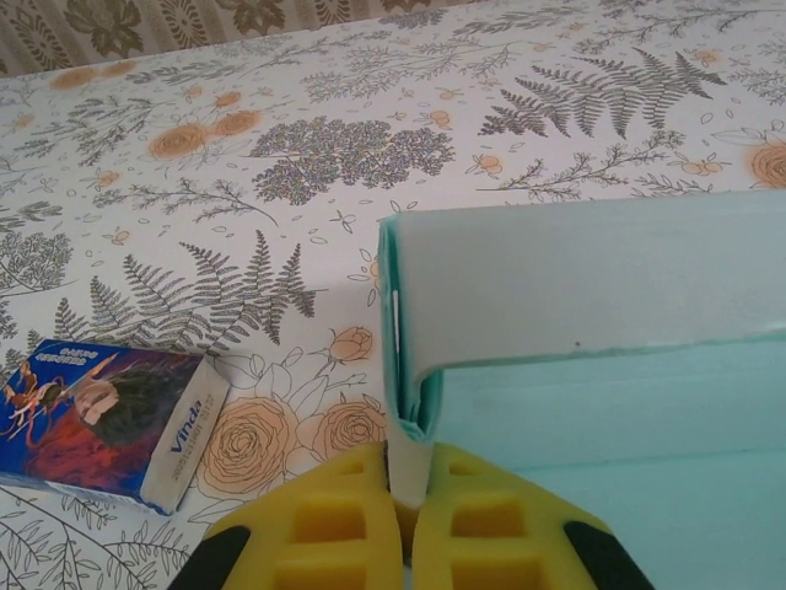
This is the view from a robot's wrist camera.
Q: How far does the small blue card pack near (105,423) sit to either side of the jaws? Answer in a sentence.
A: It's 10.2 cm to the left.
